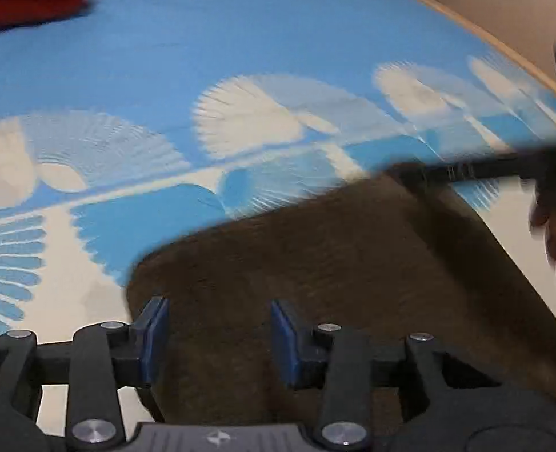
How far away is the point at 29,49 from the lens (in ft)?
1.667

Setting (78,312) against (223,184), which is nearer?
(78,312)

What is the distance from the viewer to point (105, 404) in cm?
6.6

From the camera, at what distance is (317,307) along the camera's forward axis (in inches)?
9.42

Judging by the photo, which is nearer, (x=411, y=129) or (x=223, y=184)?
(x=223, y=184)

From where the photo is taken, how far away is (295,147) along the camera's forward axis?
44.9 centimetres

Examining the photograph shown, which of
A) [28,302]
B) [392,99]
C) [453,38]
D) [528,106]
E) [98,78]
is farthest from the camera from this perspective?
[453,38]

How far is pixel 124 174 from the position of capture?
0.373 m

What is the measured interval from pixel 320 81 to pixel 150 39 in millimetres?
264

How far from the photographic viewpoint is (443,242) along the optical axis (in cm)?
29.0

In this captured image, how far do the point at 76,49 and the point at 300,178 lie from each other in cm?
39.0

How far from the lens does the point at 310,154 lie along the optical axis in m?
0.447

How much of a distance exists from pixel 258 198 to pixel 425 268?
0.171 m

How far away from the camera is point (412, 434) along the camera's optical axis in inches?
2.44

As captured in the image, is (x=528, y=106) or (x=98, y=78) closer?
(x=98, y=78)

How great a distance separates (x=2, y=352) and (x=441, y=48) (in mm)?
907

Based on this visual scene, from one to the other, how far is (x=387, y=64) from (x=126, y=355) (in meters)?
0.683

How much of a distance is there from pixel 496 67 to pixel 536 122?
20.0 centimetres

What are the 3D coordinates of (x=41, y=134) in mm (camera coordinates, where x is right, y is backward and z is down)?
(-246, -389, -95)

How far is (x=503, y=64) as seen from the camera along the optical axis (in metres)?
0.798

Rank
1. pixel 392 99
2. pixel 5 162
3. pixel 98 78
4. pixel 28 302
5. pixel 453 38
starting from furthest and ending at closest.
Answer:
pixel 453 38 > pixel 392 99 > pixel 98 78 > pixel 5 162 > pixel 28 302

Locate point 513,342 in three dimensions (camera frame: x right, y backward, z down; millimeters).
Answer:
(169, -262, 83)

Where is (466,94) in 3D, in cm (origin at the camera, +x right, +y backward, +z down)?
(32.8, -65.3, -21.8)
